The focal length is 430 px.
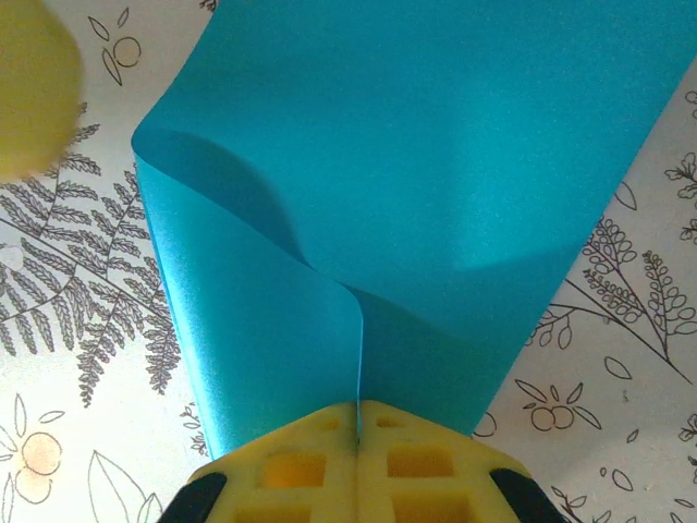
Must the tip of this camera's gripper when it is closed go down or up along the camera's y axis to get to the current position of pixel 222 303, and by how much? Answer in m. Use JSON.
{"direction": "up", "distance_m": 0.026}

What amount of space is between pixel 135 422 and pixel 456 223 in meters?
0.088

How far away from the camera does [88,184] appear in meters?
0.103

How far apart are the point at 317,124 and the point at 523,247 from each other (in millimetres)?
52

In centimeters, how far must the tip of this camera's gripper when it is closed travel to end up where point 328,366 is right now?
1.4

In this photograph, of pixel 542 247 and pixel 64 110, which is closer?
pixel 64 110

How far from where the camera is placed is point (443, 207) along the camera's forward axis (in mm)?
91

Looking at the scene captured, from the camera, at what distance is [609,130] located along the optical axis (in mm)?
88

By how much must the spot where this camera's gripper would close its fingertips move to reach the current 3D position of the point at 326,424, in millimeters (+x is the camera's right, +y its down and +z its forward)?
(-6, -5, -13)

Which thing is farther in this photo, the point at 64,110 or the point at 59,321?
the point at 59,321

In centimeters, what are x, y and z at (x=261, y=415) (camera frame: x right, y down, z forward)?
(-2.0, 3.5, 9.5)

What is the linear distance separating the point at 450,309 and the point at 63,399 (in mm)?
95

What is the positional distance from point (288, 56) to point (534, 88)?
54mm

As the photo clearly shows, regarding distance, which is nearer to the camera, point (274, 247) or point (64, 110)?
point (64, 110)

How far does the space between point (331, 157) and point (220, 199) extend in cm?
2.7

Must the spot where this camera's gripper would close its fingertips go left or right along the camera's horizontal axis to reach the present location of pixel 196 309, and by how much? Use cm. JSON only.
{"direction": "left", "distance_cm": 3.7}

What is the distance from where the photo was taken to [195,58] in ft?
0.326

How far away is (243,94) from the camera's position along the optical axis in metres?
0.097

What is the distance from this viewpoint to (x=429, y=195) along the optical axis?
0.092m

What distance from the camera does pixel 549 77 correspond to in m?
0.089

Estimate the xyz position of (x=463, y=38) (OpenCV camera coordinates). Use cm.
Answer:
(2.4, -4.8, 9.1)

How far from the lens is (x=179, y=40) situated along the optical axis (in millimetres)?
101

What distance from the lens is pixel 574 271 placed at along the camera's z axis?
0.298 feet

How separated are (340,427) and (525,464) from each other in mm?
44

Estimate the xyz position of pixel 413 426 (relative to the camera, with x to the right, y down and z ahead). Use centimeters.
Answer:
(1.1, 3.0, 7.7)
